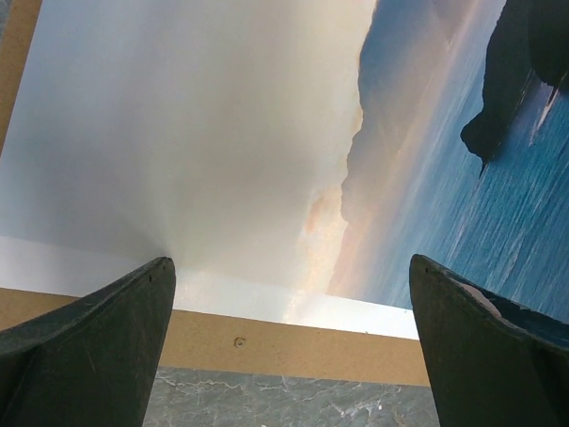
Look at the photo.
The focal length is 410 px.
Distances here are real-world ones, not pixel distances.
Q1. Any idea how far the spot at pixel (107,86) is from the spot at pixel (490,301)?
A1. About 13.0 cm, straight-line.

Q2. Any idea how far the spot at pixel (454,23) is from the spot at pixel (254,308)?
A2. About 15.6 cm, straight-line.

Q3. Any idea how far the spot at pixel (497,279) is from the spot at pixel (310,137)?
A3. About 16.0 cm, straight-line.

Q4. What's the depth to the spot at pixel (454,23)?
A4. Roughly 18.0 cm from the viewpoint.

